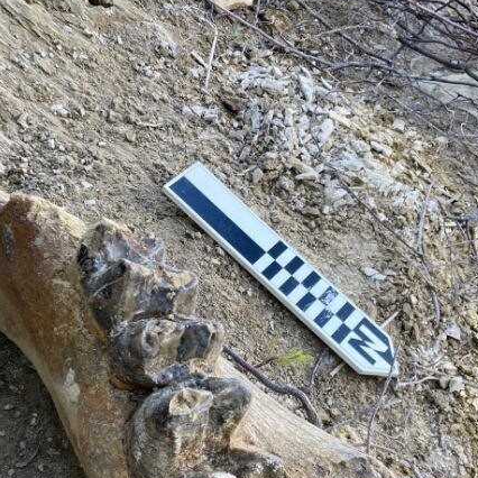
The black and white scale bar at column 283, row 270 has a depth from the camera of 87.8 cm.
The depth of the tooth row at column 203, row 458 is 61.2 cm.
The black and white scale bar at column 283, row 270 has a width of 3.6 cm.
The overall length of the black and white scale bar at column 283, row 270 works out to 22.9 cm.
